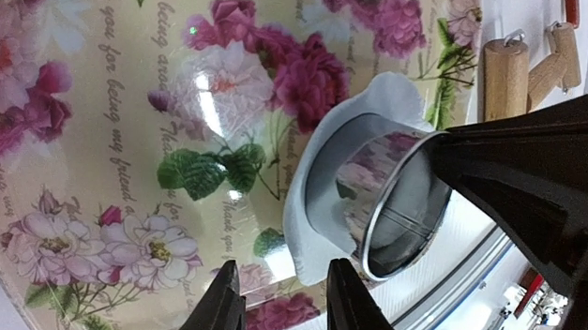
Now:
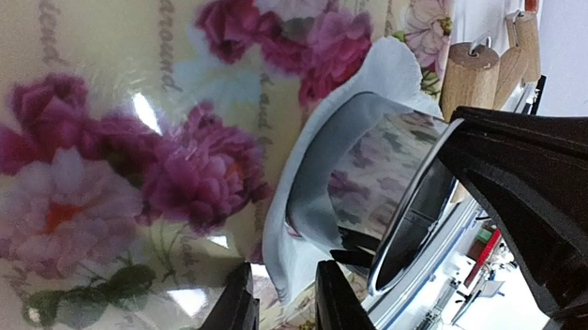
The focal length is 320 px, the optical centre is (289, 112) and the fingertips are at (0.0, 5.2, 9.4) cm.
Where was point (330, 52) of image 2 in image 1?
[393, 20]
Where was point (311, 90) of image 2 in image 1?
[381, 43]
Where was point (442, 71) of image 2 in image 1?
[477, 49]
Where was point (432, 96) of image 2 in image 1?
[470, 69]
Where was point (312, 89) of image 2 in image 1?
[382, 43]
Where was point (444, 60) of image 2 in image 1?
[479, 40]
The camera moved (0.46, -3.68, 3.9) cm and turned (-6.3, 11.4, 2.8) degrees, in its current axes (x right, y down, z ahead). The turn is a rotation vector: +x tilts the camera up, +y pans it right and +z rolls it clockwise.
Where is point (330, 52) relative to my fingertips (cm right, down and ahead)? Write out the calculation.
Match in image 1: (393, 20)
Lens distortion: too large to triangulate
Depth ≈ 8.6 cm
Right of the camera = (x - centre x) * depth / focal length = (330 - 289) * 8.6 / 320 = 1.1 cm
Down from the camera = (y - centre y) * depth / focal length = (52 - 112) * 8.6 / 320 = -1.6 cm
From the fingertips = (right, down, depth) - fingertips = (1.1, -1.6, 8.6) - (0.0, 5.2, 9.4) = (1.1, -6.8, -0.8) cm
Would closing now pinch that exact spot? no
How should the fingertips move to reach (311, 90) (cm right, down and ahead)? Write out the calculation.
Match in image 1: (381, 43)
Lens distortion: small
Corrected for the turn = (381, 43) rotated by (6.3, -11.4, -2.8) degrees = (312, 5)
Shift in y = 5 - 90 = -85 px
Pixels from centre = 5 - 112 = -107 px
Depth = (focal length * move down - pixels from centre * move ahead) / shift = (320 * (-3.68) - (-107) * 3.9) / (-85) = (-1177.6 - (-417.3)) / (-85) = -760.3 / (-85) = 8.9 cm
Right of the camera = (x - centre x) * depth / focal length = (311 - 289) * 8.9 / 320 = 0.6 cm
Down from the camera = (y - centre y) * depth / focal length = (90 - 112) * 8.9 / 320 = -0.6 cm
From the fingertips = (right, down, depth) - fingertips = (0.6, -0.6, 8.9) - (0.0, 5.2, 9.4) = (0.6, -5.8, -0.5) cm
Would closing now pinch that exact spot? no
